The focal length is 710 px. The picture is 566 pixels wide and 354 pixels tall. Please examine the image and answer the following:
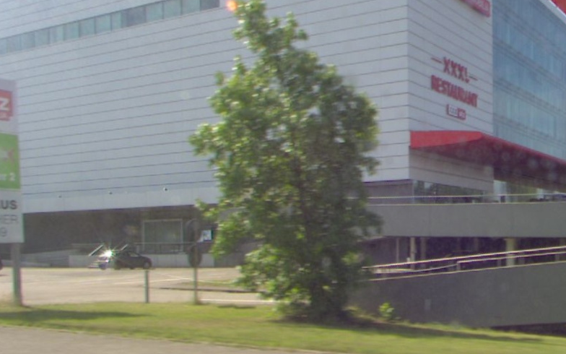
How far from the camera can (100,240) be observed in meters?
66.9

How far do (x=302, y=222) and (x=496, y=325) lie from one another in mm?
4948

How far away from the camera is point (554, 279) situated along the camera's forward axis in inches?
569

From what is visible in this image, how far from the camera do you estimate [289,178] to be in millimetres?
15807

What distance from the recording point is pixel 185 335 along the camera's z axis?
11.5 meters

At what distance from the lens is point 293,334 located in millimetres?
11018

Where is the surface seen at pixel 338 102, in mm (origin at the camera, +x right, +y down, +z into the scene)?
(1241, -1526, 15644)

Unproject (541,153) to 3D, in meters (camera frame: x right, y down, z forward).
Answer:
(21.12, -2.04, 56.23)

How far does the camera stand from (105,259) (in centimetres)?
5526

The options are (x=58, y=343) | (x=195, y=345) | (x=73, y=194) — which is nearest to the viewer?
(x=195, y=345)

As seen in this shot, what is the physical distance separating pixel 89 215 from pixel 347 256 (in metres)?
59.8

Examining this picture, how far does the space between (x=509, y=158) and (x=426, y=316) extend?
42.5 m

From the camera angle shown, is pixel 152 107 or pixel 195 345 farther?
pixel 152 107

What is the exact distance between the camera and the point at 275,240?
14547mm

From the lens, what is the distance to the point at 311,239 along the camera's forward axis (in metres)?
15.6

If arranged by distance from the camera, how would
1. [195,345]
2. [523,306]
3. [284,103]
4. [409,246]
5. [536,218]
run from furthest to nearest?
[409,246] > [536,218] > [284,103] > [523,306] > [195,345]

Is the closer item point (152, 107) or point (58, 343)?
point (58, 343)

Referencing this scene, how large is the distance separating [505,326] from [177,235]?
51.0 meters

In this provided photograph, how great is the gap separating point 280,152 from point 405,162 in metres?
35.5

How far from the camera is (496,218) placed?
26.8 meters

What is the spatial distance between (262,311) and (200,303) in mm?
2860

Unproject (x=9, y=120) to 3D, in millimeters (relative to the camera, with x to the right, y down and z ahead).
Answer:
(-7091, -1364, 21181)

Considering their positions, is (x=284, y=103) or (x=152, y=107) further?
(x=152, y=107)
